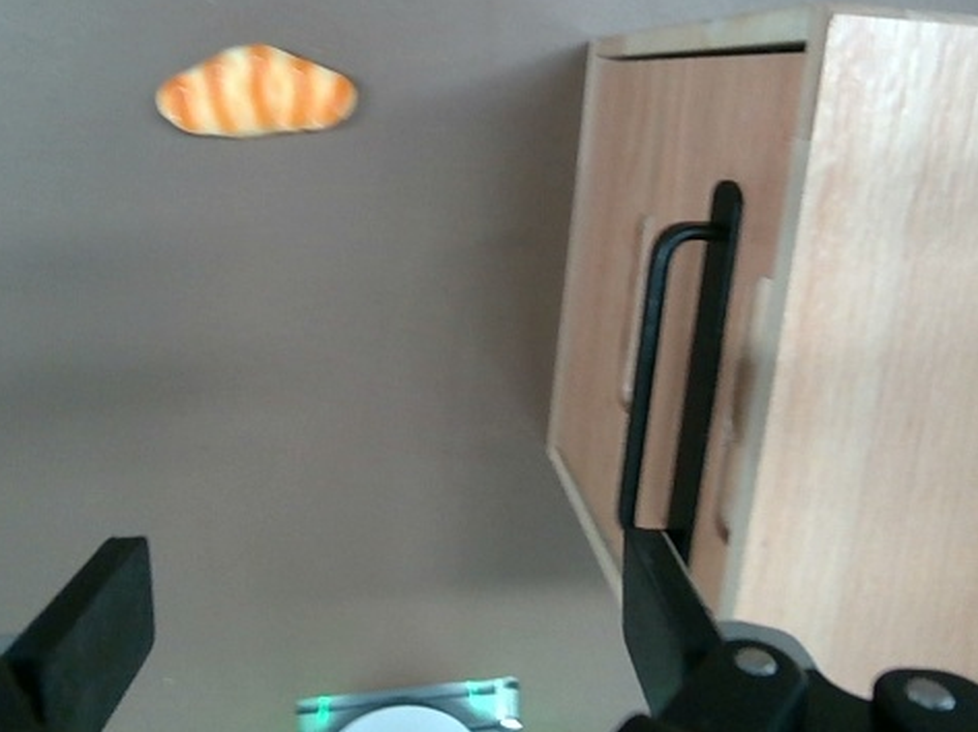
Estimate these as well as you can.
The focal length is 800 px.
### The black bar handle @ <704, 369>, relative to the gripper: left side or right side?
right

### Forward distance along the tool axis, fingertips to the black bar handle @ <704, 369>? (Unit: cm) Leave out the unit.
21.4

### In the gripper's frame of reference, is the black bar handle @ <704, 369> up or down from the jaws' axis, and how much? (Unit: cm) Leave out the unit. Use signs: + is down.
3.9

